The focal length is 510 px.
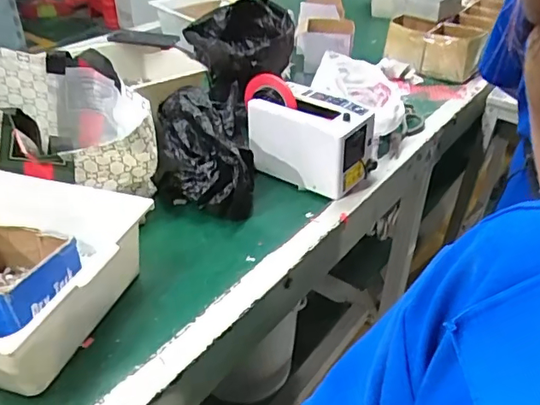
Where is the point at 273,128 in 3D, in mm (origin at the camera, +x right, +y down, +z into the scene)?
(7, -136, 944)

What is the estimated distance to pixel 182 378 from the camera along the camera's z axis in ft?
2.126

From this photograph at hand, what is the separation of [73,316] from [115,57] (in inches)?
33.16

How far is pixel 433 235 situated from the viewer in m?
1.943

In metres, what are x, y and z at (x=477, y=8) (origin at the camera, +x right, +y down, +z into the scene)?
(0.670, -0.630, 1.610)

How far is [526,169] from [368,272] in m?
0.771

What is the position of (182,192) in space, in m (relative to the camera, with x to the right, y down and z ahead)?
(-0.154, -0.017, 0.916)

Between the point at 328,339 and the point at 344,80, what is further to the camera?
the point at 328,339

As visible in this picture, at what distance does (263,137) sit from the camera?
957 mm

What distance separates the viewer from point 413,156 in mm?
1081

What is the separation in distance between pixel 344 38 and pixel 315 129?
0.582 meters

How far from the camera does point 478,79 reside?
1.395 metres

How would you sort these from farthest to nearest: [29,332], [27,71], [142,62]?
[142,62] > [27,71] > [29,332]

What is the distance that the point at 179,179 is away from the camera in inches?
35.55

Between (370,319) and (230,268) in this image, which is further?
(370,319)

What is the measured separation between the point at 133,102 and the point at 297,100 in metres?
0.297

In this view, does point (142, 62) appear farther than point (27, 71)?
Yes

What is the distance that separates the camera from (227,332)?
2.278 feet

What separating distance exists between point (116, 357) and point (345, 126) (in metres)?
0.520

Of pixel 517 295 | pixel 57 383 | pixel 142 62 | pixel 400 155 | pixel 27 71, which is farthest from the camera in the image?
pixel 142 62

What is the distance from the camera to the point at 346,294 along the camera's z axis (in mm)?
1599

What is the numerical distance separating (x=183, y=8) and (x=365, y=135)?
0.943 m

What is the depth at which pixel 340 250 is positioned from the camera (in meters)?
0.928
